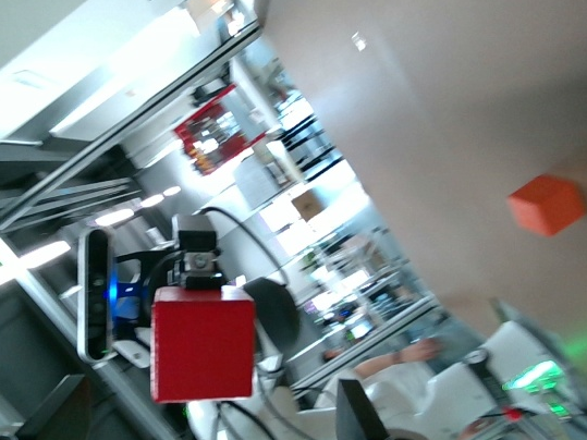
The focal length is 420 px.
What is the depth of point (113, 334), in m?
0.418
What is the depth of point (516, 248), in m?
0.716
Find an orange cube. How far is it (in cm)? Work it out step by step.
Location: (548, 206)
Edges: (535, 177), (566, 227)
Size in pixels = sqrt((566 - 535)**2 + (227 - 177)**2) = 59 px
Physical size ~ 6.9 cm
Depth = focal length * physical size / size in pixels = 420 * 6.9 / 59 = 49.1 cm
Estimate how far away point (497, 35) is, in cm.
44.7
